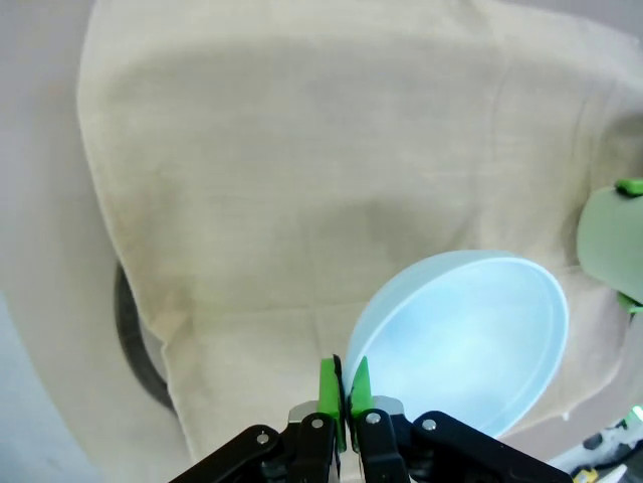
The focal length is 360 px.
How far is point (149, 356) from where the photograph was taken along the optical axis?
20.1 centimetres

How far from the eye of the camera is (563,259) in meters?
0.234

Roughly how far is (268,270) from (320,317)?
45 mm

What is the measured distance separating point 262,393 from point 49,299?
147mm

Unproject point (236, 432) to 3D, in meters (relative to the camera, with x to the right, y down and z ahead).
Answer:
(-0.055, 0.128, 0.230)

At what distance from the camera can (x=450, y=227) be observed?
0.216m

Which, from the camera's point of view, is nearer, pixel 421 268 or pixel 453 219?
pixel 421 268

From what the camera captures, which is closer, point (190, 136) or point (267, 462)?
point (267, 462)

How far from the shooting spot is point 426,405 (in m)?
0.159

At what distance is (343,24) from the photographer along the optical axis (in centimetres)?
16.1

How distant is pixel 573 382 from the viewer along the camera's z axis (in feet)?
0.937

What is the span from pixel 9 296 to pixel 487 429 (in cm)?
28.3

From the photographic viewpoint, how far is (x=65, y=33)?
0.128 metres

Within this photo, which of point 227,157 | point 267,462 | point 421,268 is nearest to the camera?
point 267,462

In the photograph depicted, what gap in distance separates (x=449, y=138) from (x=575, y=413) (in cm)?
39.9

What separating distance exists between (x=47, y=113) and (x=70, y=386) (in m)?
0.172

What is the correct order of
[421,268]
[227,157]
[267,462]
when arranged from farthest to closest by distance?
1. [227,157]
2. [421,268]
3. [267,462]

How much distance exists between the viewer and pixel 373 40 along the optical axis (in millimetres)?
166

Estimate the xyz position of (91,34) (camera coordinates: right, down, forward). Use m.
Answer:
(-0.109, -0.105, 0.133)

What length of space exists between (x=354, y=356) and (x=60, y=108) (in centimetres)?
17.8

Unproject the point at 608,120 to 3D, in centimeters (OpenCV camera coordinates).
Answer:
(24.6, -10.8, 22.0)

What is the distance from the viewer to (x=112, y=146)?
0.156 meters
